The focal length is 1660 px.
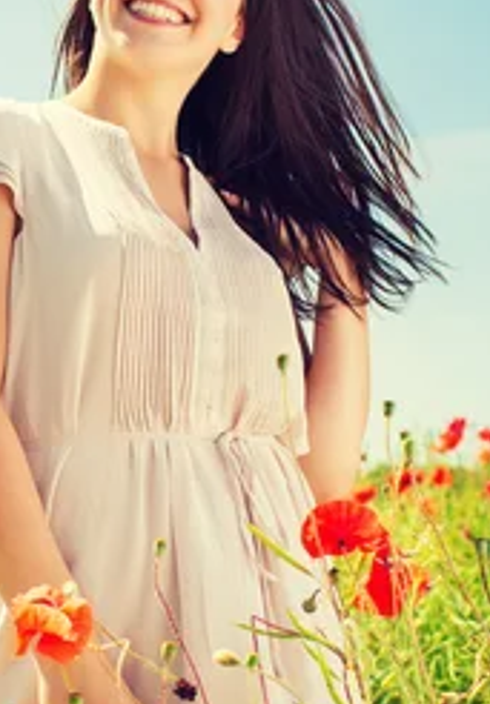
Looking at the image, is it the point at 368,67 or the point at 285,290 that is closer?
the point at 285,290

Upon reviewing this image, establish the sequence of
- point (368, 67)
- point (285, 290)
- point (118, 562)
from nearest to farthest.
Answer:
point (118, 562) → point (285, 290) → point (368, 67)

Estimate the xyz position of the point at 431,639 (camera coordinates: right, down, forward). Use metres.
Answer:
(0.46, 0.72, 4.19)

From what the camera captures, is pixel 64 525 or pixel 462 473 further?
pixel 462 473

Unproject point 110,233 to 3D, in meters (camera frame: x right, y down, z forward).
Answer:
(-0.20, -0.18, 2.47)

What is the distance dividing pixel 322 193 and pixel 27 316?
3.14ft

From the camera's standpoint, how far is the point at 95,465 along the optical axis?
7.90 feet

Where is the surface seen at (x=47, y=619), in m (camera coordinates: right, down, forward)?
(-0.20, 0.27, 1.64)

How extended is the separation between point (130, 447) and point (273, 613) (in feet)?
1.08

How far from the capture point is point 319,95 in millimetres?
3275

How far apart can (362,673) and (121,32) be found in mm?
1355

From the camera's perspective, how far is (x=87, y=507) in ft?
7.79

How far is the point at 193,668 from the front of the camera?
2109 mm

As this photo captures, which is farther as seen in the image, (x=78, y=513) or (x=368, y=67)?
(x=368, y=67)

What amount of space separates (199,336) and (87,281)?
21cm

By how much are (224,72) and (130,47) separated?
1.71ft

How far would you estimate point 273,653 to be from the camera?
241 centimetres

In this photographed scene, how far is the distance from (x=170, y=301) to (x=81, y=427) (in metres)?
0.24

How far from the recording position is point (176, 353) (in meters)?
2.50

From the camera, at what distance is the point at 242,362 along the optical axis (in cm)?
261

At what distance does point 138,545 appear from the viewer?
2.37 meters

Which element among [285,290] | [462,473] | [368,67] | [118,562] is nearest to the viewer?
[118,562]

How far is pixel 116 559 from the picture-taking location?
2.37 m
